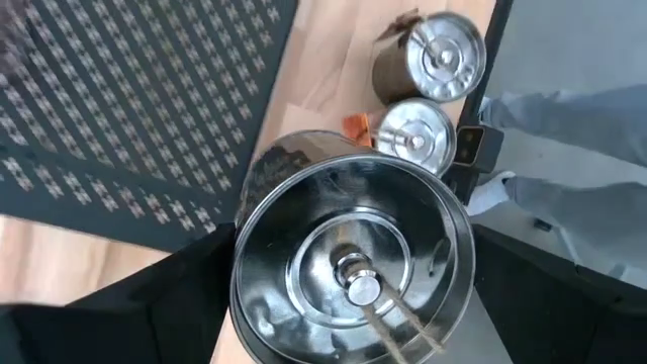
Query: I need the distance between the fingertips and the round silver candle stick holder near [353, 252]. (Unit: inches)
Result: 0.4 inches
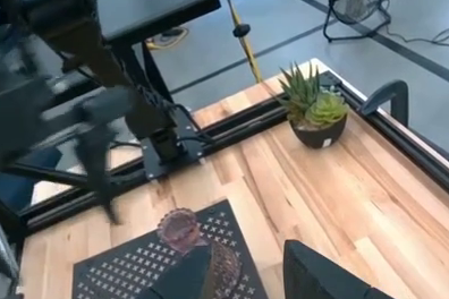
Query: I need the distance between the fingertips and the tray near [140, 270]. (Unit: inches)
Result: 13.7 inches
